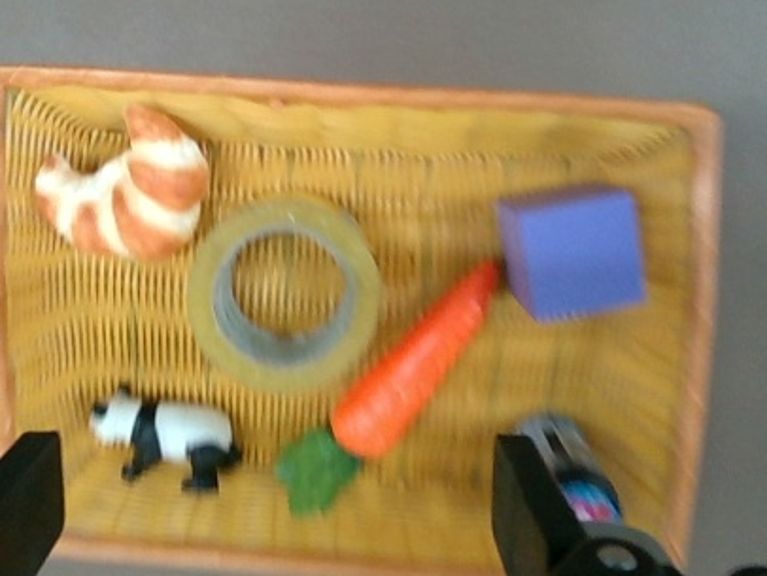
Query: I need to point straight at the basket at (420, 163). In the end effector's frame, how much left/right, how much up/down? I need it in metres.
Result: right by 0.069; up by 0.060
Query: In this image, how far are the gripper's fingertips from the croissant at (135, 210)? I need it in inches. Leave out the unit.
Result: 10.7
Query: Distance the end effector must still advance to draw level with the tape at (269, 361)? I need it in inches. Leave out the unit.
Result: 10.2
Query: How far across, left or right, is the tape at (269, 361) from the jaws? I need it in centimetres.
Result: left by 2.2
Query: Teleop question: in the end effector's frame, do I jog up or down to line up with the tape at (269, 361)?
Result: down
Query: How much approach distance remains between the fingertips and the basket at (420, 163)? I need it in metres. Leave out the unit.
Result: 0.293
